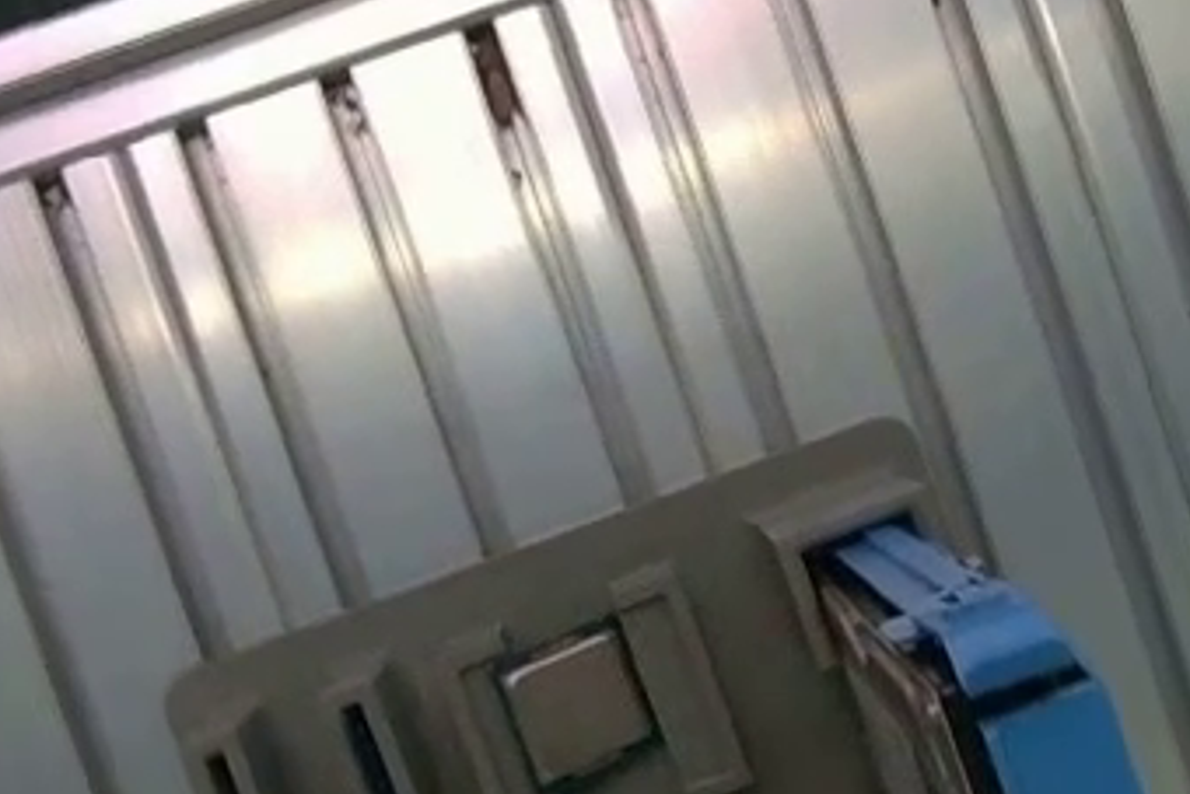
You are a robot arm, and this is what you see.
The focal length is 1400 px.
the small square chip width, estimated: 3.1 centimeters
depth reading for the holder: 34.3 centimeters
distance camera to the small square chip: 35.3 centimeters
